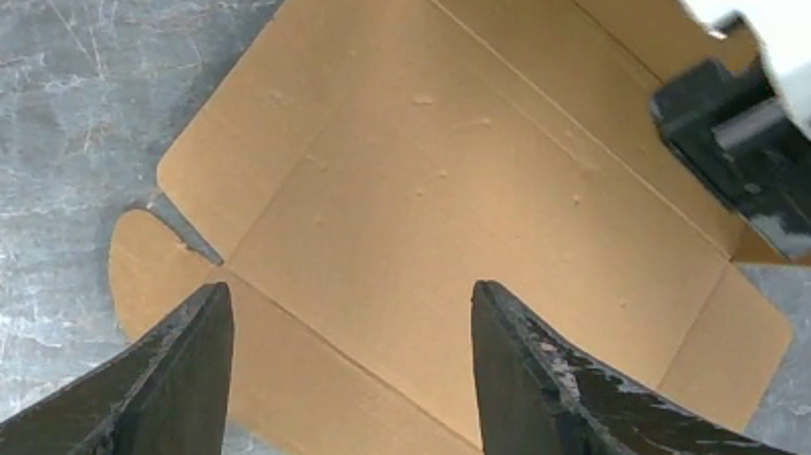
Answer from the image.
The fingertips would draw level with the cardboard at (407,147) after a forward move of 8.2 inches.
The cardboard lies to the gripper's right.
